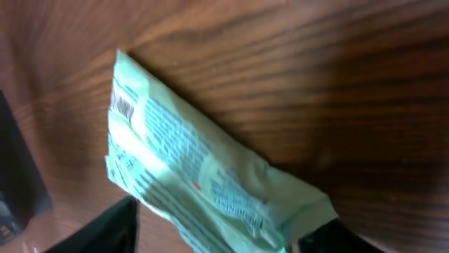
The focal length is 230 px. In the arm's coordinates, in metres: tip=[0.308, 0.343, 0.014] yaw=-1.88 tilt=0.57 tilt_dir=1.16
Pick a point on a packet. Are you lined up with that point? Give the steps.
Packet: at (203, 169)
Spot straight below the gripper: (224, 206)
Offset right in the picture ≈ -0.012 m
Offset up in the picture ≈ 0.013 m
Picture right, in the arm's axes = (cos(yaw), sin(yaw)) = (cos(-1.88), sin(-1.88)) = (-0.304, -0.953)
Picture up, in the arm's axes = (-sin(yaw), cos(yaw)) = (0.953, -0.304)
Move = offset right × picture right + offset up × picture up = -0.012 × (-0.304, -0.953) + 0.013 × (0.953, -0.304) = (0.016, 0.007) m
New position = tip + move = (0.308, 0.343) + (0.016, 0.007) = (0.324, 0.350) m
Length of the move = √(0.016² + 0.007²) = 0.017 m
Lined up (within 0.02 m)? 0.017 < 0.02, so yes
